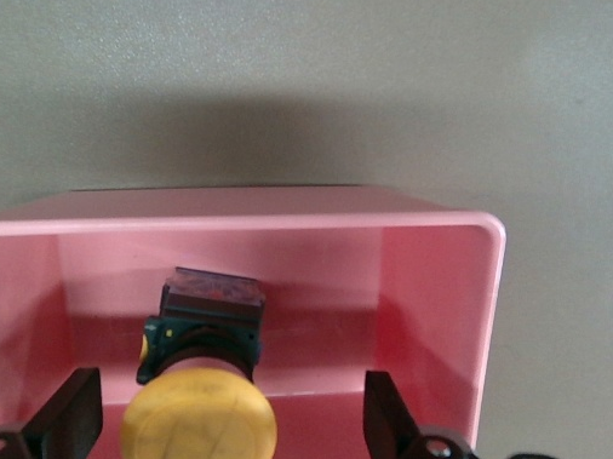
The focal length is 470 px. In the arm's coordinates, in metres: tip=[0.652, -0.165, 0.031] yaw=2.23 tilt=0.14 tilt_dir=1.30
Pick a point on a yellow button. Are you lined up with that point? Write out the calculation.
Yellow button: pixel (199, 437)
Where the gripper would land: (237, 384)
Gap right in the picture ≈ -0.010 m
Gap up in the picture ≈ 0.018 m, ignoring height (the point only appears below the landing spot because of the viewpoint)
Picture right, in the arm's axes = (cos(yaw), sin(yaw)) = (cos(2.23), sin(2.23)) = (-0.612, 0.790)
Picture up, in the arm's axes = (-sin(yaw), cos(yaw)) = (-0.790, -0.612)
Move = gap right × picture right + gap up × picture up = -0.010 × (-0.612, 0.790) + 0.018 × (-0.790, -0.612) = (-0.008, -0.019) m
New position = tip + move = (0.652, -0.165) + (-0.008, -0.019) = (0.644, -0.184) m
Length of the move = √((-0.008)² + (-0.019)²) = 0.021 m
Lined up (within 0.02 m)? 0.021 ≥ 0.02, so no
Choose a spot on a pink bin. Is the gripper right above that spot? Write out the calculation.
Pink bin: pixel (204, 224)
Where the gripper would land: (237, 384)
Gap right in the picture ≈ -0.008 m
Gap up in the picture ≈ 0.067 m
Picture right, in the arm's axes = (cos(yaw), sin(yaw)) = (cos(2.23), sin(2.23)) = (-0.612, 0.790)
Picture up, in the arm's axes = (-sin(yaw), cos(yaw)) = (-0.790, -0.612)
Move = gap right × picture right + gap up × picture up = -0.008 × (-0.612, 0.790) + 0.067 × (-0.790, -0.612) = (-0.048, -0.047) m
New position = tip + move = (0.652, -0.165) + (-0.048, -0.047) = (0.604, -0.212) m
Length of the move = √((-0.048)² + (-0.047)²) = 0.067 m
Lined up (within 0.02 m)? 0.067 ≥ 0.02, so no
